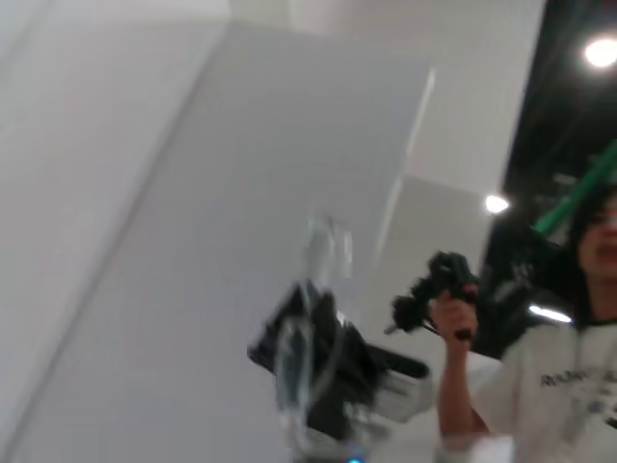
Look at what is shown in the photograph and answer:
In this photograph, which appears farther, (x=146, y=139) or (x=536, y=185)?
(x=536, y=185)

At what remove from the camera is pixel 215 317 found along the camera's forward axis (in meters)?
0.870

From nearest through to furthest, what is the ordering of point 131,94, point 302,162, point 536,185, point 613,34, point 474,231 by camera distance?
point 131,94 → point 302,162 → point 474,231 → point 613,34 → point 536,185

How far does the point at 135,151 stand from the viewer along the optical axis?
87.7 cm

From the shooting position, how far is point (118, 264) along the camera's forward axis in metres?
0.900

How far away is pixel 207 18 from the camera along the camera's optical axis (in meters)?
0.975

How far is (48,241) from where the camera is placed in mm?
734

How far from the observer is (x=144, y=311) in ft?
2.869

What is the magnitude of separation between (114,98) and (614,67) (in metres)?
3.294

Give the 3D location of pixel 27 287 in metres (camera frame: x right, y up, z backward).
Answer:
(-0.335, -0.065, -0.722)

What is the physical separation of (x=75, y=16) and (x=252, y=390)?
52.5 cm

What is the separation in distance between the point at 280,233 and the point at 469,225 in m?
1.165

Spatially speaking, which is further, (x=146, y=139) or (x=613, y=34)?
(x=613, y=34)

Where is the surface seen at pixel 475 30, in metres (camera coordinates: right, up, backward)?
(0.654, 0.770, -2.234)

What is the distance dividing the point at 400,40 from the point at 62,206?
1.756 meters

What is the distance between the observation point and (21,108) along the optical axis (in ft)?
2.014

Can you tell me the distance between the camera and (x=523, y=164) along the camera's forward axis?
432.5cm

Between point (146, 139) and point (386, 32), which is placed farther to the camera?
point (386, 32)

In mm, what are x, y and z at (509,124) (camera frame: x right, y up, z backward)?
(726, 384, -2074)

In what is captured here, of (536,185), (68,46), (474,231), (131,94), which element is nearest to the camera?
(68,46)

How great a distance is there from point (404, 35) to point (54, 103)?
5.886ft

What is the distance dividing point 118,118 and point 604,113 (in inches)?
139.92

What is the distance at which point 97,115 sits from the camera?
754 millimetres
